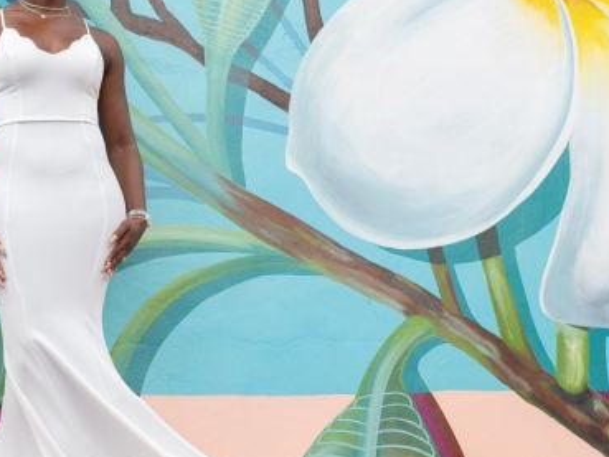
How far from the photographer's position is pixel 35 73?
4002 mm

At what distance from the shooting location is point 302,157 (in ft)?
13.9

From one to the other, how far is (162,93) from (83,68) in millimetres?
295

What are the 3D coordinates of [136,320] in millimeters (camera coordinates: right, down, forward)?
(-477, 262, 4234)

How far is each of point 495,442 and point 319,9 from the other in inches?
52.9

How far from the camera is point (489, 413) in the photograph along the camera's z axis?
4.18m

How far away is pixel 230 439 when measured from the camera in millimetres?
4190

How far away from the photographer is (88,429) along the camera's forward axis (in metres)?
3.90

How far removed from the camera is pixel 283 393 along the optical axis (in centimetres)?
421

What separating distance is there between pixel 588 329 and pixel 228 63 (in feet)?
4.23

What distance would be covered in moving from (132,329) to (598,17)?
5.31 feet

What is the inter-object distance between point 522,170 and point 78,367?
137 cm

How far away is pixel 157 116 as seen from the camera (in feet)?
14.0

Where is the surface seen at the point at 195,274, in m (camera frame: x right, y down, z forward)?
(-0.31, 0.13, 4.24)

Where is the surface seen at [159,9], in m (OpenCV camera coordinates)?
(-0.42, -0.63, 4.27)

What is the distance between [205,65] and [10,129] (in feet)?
1.99

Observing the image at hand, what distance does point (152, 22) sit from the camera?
427 centimetres

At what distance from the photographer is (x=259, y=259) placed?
167 inches
